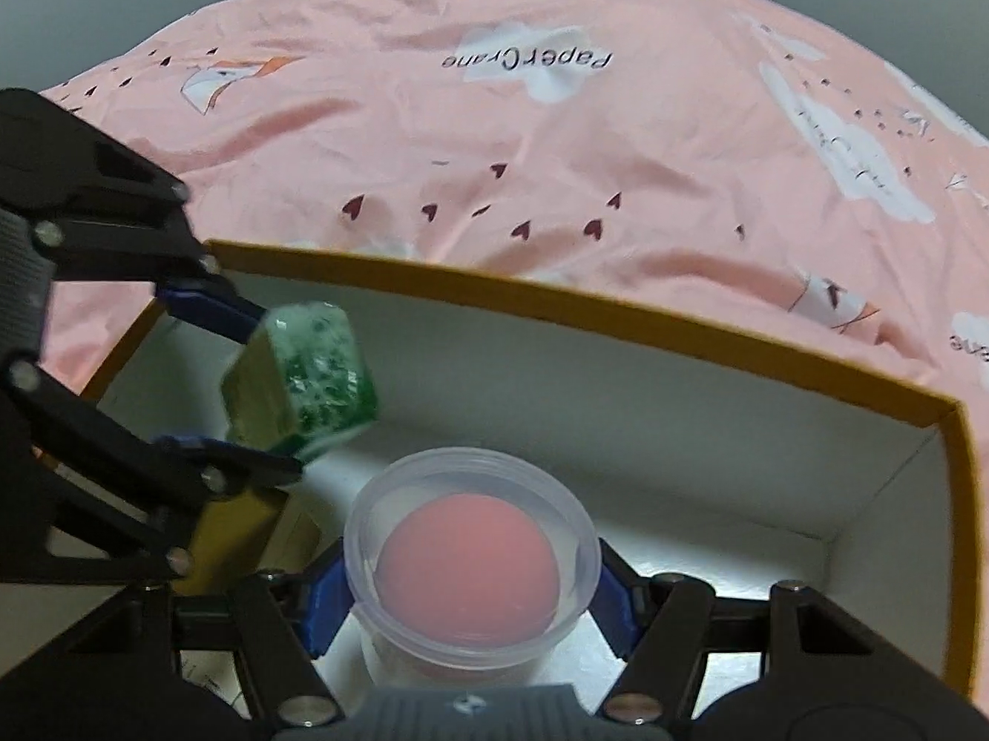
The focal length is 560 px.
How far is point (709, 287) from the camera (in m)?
0.262
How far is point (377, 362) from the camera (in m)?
0.236
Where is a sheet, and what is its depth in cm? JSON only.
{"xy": [593, 142], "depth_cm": 38.0}
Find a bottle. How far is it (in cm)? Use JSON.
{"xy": [303, 383], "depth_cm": 16.5}
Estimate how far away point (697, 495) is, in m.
0.231
